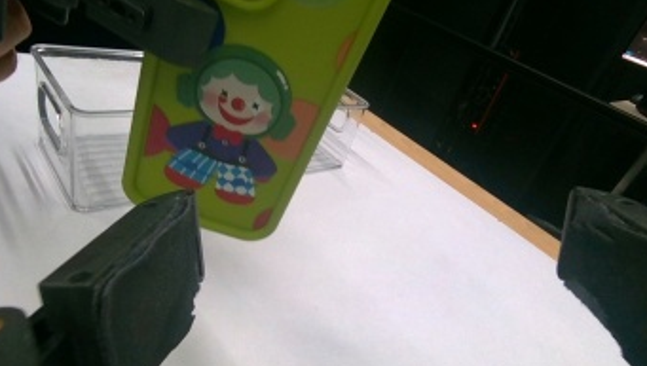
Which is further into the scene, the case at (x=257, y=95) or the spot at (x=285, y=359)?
Checking the case at (x=257, y=95) against the spot at (x=285, y=359), the farther from the camera turns out to be the spot at (x=285, y=359).
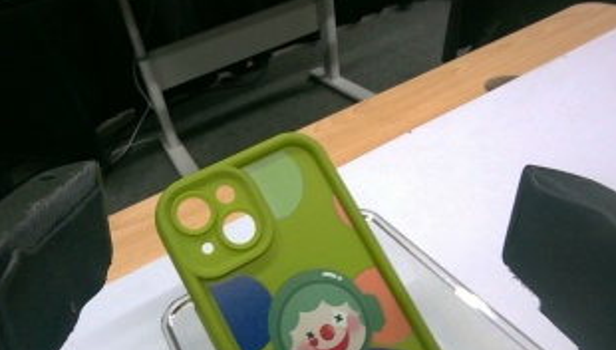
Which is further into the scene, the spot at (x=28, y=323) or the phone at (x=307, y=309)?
Checking the spot at (x=28, y=323) against the phone at (x=307, y=309), the farther from the camera turns out to be the phone at (x=307, y=309).
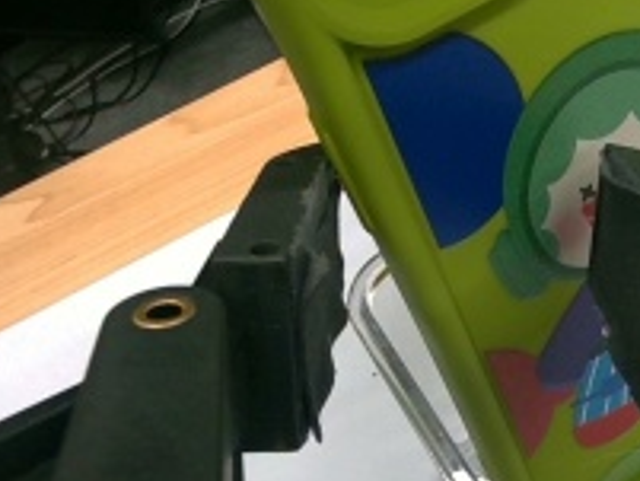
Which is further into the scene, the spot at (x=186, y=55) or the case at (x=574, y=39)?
Checking the spot at (x=186, y=55) against the case at (x=574, y=39), the farther from the camera turns out to be the spot at (x=186, y=55).
